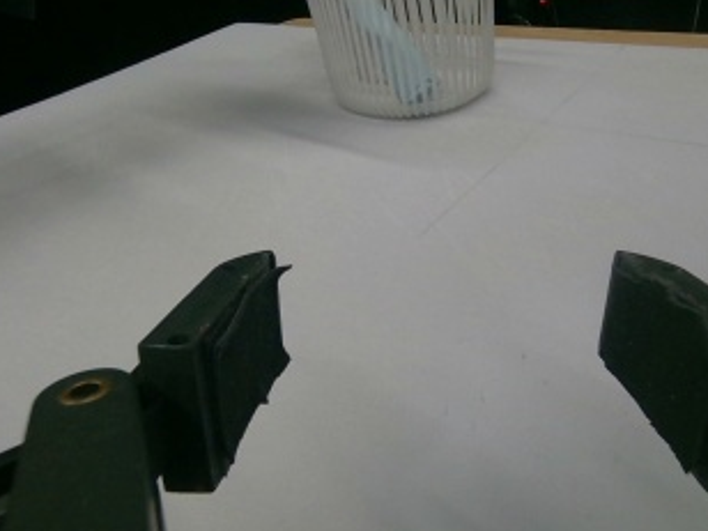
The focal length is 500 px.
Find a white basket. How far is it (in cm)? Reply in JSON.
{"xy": [408, 44], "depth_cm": 30.6}
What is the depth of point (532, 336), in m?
0.183
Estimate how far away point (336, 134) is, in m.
0.341
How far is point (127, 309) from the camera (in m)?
0.229
